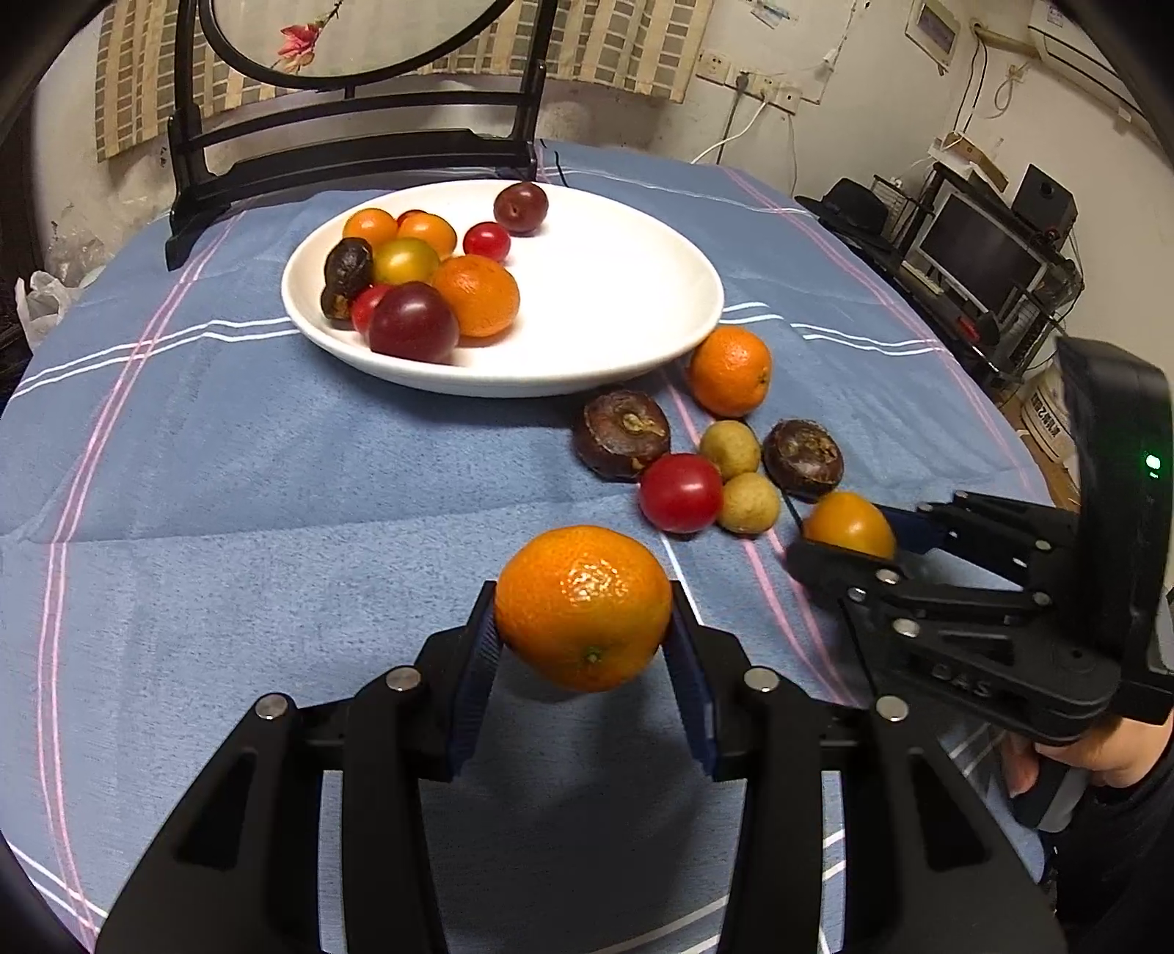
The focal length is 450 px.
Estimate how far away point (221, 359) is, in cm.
18.1
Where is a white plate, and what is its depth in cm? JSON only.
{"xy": [617, 296], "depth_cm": 26.3}
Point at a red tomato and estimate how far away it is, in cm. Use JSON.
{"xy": [679, 494], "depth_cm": 15.8}
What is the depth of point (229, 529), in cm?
13.3
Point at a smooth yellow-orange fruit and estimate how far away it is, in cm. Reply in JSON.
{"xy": [585, 597], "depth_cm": 9.2}
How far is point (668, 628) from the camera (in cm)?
10.4
